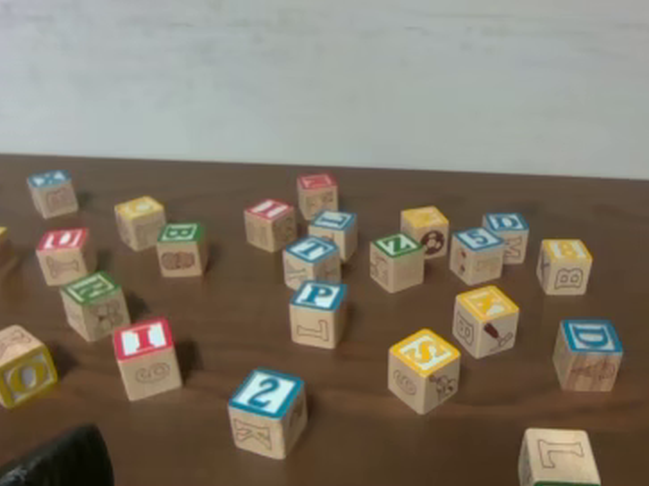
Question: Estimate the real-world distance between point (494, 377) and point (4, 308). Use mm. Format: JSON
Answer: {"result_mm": 334}

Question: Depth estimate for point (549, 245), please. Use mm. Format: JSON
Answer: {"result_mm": 397}

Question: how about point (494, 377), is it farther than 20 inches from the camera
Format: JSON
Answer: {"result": false}

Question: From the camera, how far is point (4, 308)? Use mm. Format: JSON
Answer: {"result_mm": 425}

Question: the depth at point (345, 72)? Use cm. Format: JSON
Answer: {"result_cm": 57.0}

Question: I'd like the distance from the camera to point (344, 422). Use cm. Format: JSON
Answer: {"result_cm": 31.1}

